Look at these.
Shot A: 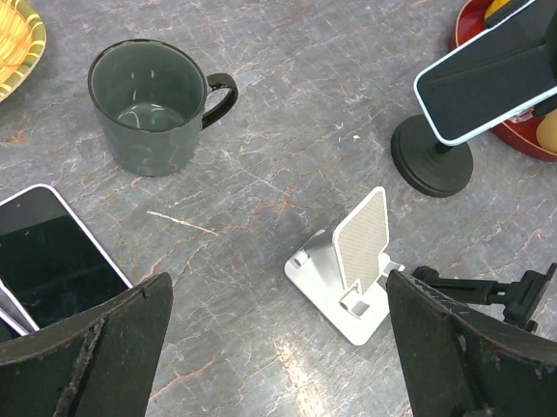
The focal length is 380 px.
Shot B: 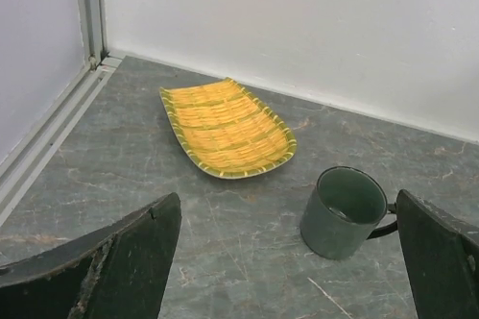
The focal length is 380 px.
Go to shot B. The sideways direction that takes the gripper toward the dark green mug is right.
